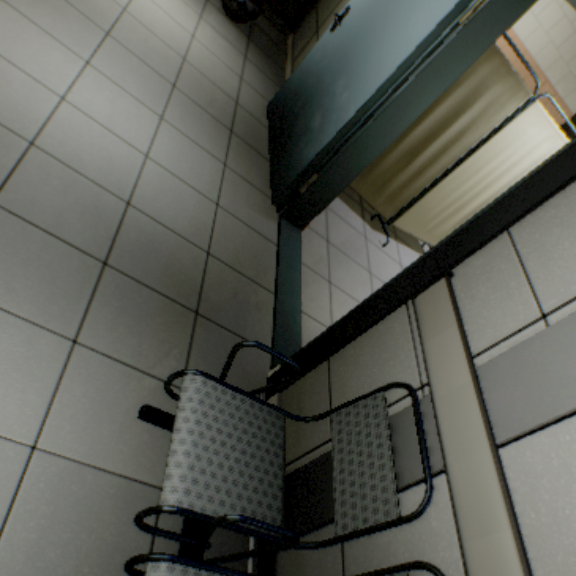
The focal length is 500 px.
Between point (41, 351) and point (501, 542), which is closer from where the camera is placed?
point (501, 542)

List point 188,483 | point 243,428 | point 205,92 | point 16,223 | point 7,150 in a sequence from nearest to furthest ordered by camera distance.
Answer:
point 188,483 → point 243,428 → point 16,223 → point 7,150 → point 205,92

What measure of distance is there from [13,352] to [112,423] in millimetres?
443

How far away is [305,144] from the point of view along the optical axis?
385cm

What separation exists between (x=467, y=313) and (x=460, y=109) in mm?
2991

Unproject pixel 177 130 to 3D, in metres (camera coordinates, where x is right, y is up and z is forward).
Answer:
(-0.73, 1.02, 3.67)

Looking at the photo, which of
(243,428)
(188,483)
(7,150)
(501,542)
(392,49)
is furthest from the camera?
(392,49)

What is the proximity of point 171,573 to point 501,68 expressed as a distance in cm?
419

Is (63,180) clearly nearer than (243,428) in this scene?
No

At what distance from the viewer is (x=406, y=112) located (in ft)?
11.0

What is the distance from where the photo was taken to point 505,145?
14.8ft

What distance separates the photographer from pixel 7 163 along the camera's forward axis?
2.48m

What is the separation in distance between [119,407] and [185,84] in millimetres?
2876

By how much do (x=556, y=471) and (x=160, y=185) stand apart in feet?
8.62

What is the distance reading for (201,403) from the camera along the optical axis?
5.69 feet

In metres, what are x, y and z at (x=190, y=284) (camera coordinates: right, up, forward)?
(-0.52, -0.01, 2.80)

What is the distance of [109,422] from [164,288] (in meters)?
0.85

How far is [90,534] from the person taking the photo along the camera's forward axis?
167cm

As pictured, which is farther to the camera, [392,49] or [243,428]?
[392,49]

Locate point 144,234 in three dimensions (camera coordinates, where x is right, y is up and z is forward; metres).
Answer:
(-0.76, 0.26, 2.80)

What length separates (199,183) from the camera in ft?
11.3

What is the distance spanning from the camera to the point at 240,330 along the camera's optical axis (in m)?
2.84

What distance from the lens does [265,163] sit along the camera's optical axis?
14.1 ft
